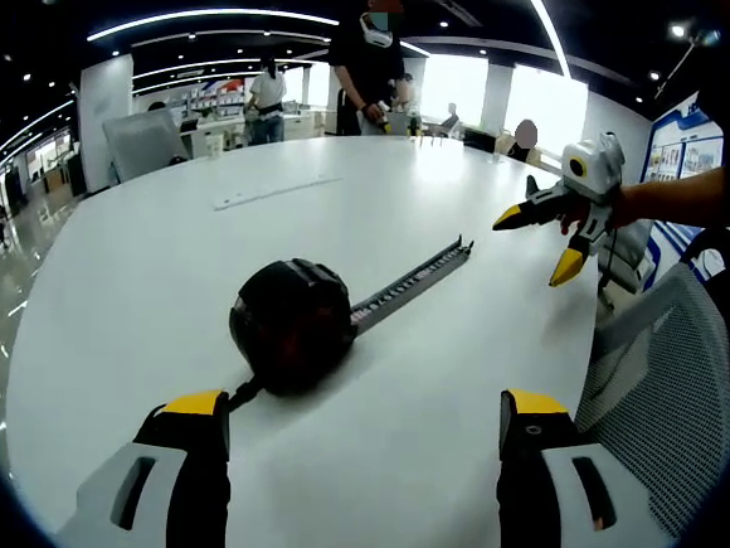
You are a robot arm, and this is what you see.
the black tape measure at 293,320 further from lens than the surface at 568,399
No.
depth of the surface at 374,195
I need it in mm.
539 mm.
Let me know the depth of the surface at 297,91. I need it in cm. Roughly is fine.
553 cm.
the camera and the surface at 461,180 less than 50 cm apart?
No.
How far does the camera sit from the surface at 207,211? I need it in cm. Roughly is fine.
43 cm.
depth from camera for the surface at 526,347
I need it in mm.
236 mm.
